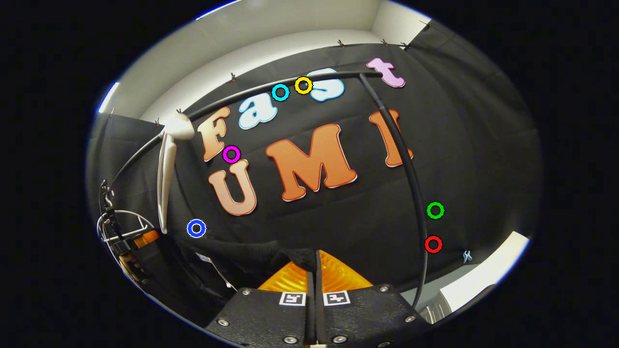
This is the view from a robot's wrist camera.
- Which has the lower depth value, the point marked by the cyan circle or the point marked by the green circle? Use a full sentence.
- Between the point marked by the green circle and the point marked by the cyan circle, the nearer to the camera turns out to be the point marked by the green circle.
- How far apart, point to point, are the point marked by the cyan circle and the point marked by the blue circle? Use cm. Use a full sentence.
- Going straight from the point marked by the cyan circle to the point marked by the blue circle covers 113.8 centimeters.
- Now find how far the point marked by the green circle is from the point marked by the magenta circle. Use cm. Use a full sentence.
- The real-world distance between the point marked by the magenta circle and the point marked by the green circle is approximately 119.5 centimeters.
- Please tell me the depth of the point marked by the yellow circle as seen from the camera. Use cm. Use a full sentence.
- The camera is separated from the point marked by the yellow circle by 73.6 centimeters.
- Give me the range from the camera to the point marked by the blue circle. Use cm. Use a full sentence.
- The estimated depth of the point marked by the blue circle from the camera is 78.6 centimeters.
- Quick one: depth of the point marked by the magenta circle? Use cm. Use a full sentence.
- The depth of the point marked by the magenta circle is 77.8 centimeters.
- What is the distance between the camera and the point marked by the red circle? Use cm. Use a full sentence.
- The point marked by the red circle has a depth from the camera of 63.4 centimeters.
